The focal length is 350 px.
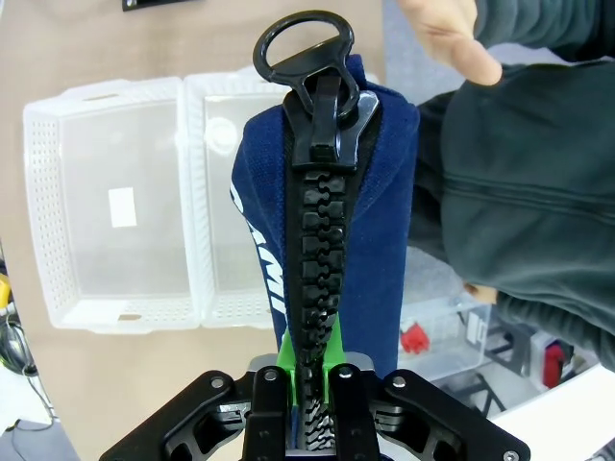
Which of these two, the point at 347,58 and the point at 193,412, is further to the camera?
the point at 347,58

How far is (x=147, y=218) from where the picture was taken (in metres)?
0.423

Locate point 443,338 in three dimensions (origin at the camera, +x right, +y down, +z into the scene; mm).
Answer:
(675, 516, 1623)

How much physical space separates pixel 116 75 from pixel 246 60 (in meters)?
0.176

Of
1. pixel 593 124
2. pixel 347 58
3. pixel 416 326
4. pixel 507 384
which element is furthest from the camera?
pixel 507 384

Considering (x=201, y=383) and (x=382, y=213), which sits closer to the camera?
(x=201, y=383)

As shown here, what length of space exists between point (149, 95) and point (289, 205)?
348 millimetres

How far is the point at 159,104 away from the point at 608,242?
20.88 inches

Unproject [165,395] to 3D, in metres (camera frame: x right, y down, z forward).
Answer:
(-0.231, 0.254, 0.486)

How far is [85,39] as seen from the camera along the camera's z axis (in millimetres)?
351

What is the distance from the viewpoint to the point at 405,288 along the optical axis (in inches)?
60.14

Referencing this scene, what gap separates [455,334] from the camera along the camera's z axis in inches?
64.37

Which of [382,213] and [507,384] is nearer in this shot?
[382,213]

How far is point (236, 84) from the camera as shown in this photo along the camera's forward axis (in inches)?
14.21

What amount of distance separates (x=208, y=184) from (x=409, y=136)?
357 mm

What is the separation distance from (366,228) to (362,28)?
1.331ft

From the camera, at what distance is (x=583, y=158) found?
0.268m

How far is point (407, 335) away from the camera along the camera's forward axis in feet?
5.041

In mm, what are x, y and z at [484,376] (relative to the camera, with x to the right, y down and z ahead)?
(958, 764, 1636)

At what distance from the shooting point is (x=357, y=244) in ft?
0.407

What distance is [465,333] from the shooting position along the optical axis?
5.403ft

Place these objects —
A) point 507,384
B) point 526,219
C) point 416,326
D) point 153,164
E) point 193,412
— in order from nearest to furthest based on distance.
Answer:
1. point 193,412
2. point 526,219
3. point 153,164
4. point 416,326
5. point 507,384

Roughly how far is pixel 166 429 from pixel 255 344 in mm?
424
